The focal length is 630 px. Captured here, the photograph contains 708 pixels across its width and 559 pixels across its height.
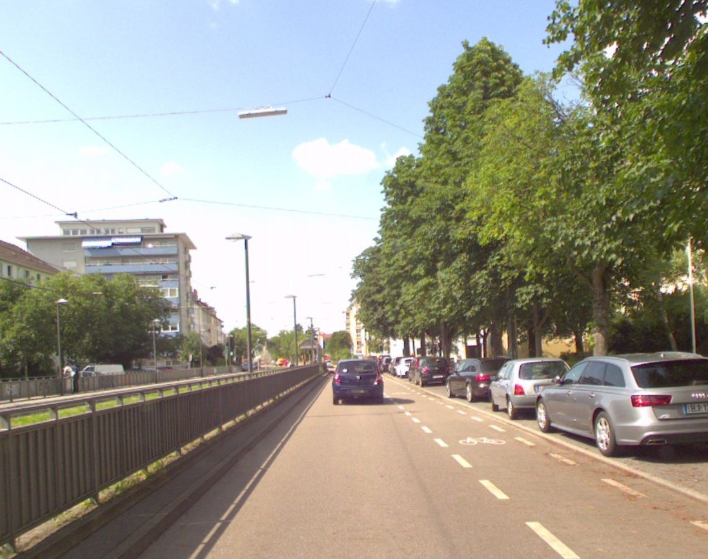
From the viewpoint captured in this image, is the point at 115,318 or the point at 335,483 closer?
the point at 335,483

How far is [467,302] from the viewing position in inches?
1085

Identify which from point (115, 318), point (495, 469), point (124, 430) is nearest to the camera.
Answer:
point (124, 430)

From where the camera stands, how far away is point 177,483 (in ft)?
22.7

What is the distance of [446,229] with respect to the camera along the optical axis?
2617cm

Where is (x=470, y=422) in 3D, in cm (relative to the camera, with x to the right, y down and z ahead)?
(263, 321, 1395)

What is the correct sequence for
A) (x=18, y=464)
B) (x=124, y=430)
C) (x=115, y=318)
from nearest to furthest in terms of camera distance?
1. (x=18, y=464)
2. (x=124, y=430)
3. (x=115, y=318)

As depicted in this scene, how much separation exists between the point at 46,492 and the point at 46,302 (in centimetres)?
4491

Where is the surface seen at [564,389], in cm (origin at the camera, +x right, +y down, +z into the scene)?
(361, 189, 1073)

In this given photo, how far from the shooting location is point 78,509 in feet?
16.6

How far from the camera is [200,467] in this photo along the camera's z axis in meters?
7.97

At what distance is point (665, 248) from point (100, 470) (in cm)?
1318

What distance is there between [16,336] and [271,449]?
3776 centimetres

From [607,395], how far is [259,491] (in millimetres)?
5254

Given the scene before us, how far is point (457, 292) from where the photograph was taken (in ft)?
87.0

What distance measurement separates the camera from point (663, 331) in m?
40.6

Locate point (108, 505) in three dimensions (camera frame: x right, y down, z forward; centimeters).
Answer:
(-221, 200, 538)

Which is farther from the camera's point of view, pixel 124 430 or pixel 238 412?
pixel 238 412

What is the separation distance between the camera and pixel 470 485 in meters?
7.15

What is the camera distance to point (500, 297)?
28.4 metres

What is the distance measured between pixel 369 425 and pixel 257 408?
341 cm

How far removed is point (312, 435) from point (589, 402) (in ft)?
17.3

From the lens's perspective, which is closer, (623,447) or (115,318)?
(623,447)
